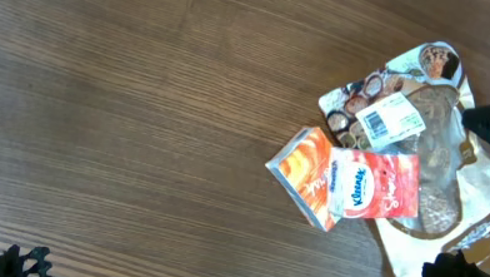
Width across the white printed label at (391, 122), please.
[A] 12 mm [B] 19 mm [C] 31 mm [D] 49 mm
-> D
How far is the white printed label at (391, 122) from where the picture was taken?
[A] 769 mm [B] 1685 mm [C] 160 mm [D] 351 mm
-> D
